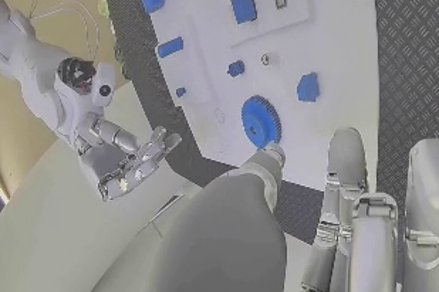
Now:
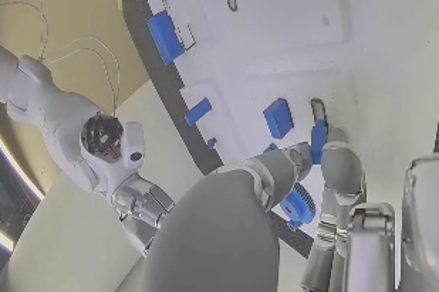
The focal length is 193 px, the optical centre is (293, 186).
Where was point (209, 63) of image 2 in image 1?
[186, 1]
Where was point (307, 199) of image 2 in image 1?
[271, 110]
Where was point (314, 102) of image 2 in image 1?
out of view
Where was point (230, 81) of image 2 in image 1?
[204, 9]
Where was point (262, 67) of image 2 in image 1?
out of view
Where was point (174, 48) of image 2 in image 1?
out of view
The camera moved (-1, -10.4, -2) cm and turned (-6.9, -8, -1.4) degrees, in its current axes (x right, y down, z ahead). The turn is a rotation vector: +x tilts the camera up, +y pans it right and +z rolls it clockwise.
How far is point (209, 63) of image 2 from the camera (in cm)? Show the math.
Match in image 1: (186, 1)
Lens distortion: too large to triangulate
Depth by eye ~ 20.1 cm
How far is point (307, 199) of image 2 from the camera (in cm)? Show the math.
Match in image 1: (271, 110)
Lens distortion: too large to triangulate
Depth by eye ~ 21.8 cm
